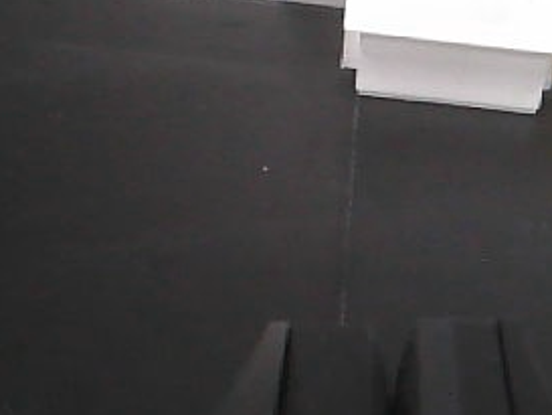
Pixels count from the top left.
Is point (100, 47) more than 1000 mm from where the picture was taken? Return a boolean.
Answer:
false
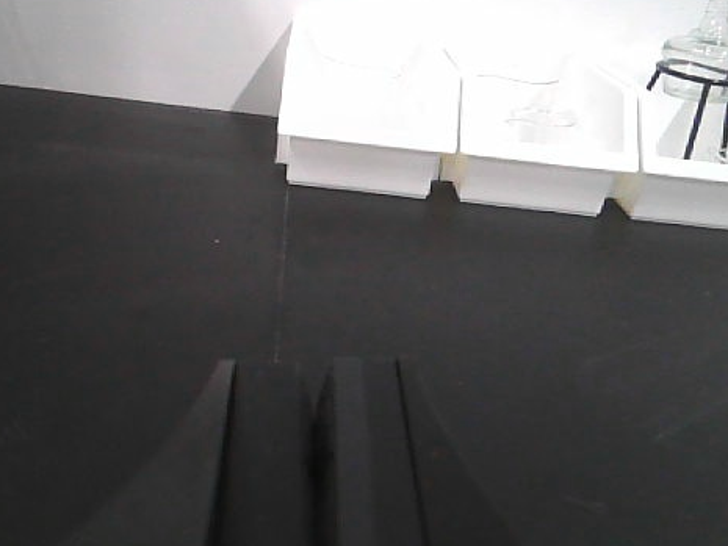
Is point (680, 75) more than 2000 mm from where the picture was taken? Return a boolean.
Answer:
false
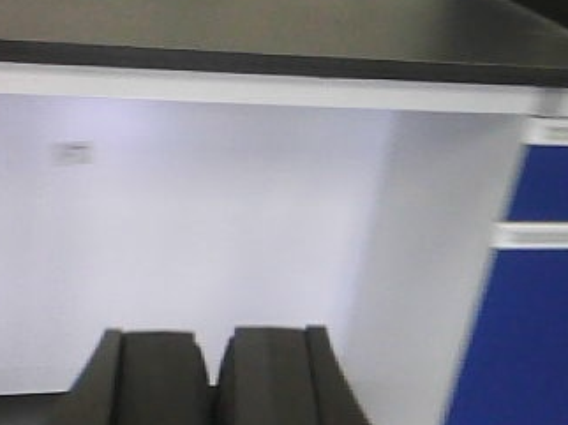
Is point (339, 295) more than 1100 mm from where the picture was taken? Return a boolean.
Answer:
true
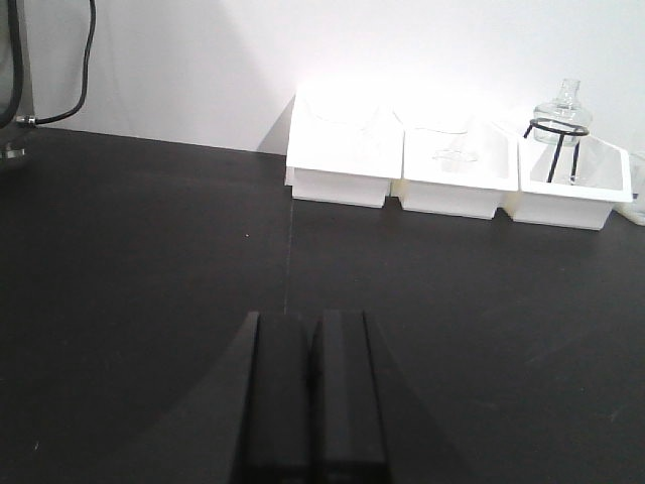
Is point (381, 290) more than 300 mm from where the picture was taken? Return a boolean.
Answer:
true
